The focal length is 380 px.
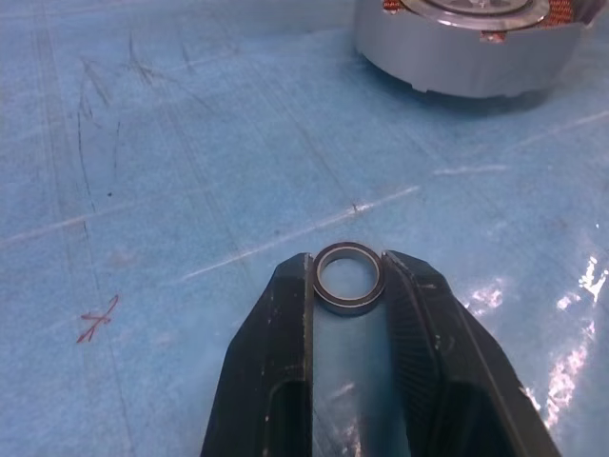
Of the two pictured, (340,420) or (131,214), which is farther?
(131,214)

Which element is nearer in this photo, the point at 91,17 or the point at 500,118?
the point at 500,118

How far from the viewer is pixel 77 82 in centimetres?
16.0

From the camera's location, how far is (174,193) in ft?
0.406

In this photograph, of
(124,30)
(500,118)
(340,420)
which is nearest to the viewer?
(340,420)

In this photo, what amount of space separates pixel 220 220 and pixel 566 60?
0.143 meters

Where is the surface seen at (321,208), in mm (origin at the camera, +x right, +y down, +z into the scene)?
(4, -7, 122)

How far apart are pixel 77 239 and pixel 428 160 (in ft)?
0.394

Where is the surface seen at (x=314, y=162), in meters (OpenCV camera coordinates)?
(0.002, -0.024, 0.134)

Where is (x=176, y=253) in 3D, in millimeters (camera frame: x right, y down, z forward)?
(-39, 7, 111)

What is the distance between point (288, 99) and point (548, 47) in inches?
3.83

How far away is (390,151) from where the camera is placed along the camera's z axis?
0.453ft

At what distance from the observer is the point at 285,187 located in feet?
0.416

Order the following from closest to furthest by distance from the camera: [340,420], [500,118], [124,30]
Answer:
[340,420] < [500,118] < [124,30]

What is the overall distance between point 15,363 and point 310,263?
0.078 meters

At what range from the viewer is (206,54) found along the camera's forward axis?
175 millimetres

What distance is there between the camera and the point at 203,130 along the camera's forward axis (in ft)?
0.468

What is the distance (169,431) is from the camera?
8.4 cm

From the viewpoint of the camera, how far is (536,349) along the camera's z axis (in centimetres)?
9.7

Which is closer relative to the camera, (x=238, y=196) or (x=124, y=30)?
(x=238, y=196)

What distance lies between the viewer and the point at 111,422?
8.4 centimetres

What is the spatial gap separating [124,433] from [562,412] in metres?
0.102
